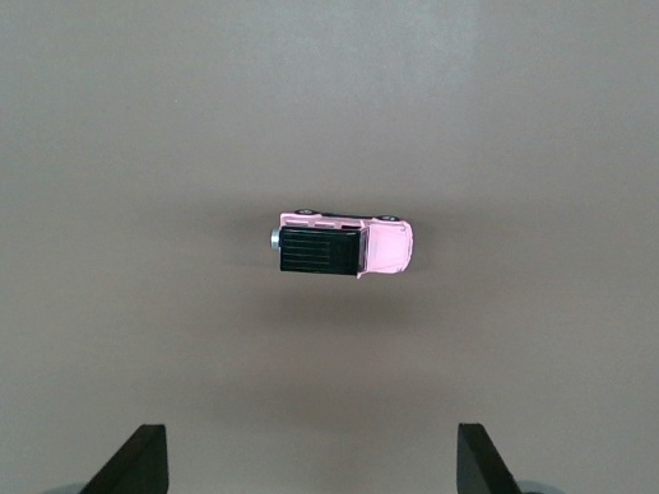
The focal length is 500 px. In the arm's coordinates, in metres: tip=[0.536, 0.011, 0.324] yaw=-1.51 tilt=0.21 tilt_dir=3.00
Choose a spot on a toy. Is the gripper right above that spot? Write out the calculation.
Toy: pixel (316, 242)
Spot straight below the gripper: (344, 230)
Offset right in the image ≈ -0.023 m
Offset up in the image ≈ -0.009 m
Image right, in the arm's axes = (cos(yaw), sin(yaw)) = (cos(-1.51), sin(-1.51)) = (0.061, -0.998)
Image up, in the arm's axes = (-sin(yaw), cos(yaw)) = (0.998, 0.061)
Move = offset right × image right + offset up × image up = -0.023 × (0.061, -0.998) + (-0.009) × (0.998, 0.061) = (-0.010, 0.022) m
Goal = tip + move = (0.536, 0.011) + (-0.010, 0.022) = (0.526, 0.033) m
Length of the move = √((-0.010)² + 0.022²) = 0.024 m
Lined up (within 0.02 m)? 0.024 ≥ 0.02, so no
